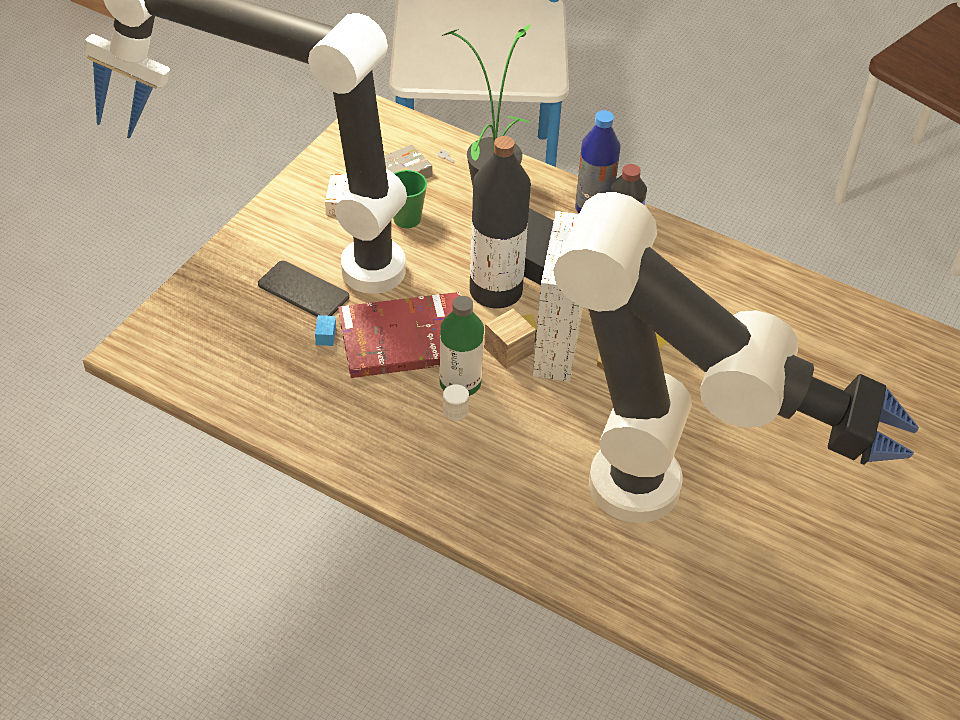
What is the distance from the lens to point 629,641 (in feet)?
6.35

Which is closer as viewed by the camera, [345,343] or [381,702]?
[345,343]

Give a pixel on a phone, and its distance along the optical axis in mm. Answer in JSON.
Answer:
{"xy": [303, 289], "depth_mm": 2339}

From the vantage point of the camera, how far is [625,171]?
237.1cm

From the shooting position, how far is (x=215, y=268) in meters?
2.38

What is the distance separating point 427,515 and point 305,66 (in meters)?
2.51

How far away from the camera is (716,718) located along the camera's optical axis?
2.90 metres

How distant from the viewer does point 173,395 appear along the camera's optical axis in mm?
2192

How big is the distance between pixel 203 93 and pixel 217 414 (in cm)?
221.8

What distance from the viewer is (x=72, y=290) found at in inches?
143.02

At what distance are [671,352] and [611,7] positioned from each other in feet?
8.20

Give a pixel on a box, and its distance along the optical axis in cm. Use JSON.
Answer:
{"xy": [556, 312], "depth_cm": 212.5}

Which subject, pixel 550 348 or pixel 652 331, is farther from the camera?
pixel 550 348

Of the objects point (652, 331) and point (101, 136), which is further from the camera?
point (101, 136)

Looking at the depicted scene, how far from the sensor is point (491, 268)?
89.32 inches

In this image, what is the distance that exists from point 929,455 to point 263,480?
1.61 metres

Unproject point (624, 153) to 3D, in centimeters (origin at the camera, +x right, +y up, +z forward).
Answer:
(40.8, 58.3, 405.5)

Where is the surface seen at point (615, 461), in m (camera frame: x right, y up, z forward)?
(0.188, -0.141, 1.987)

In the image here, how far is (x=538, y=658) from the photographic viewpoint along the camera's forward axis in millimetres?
2975
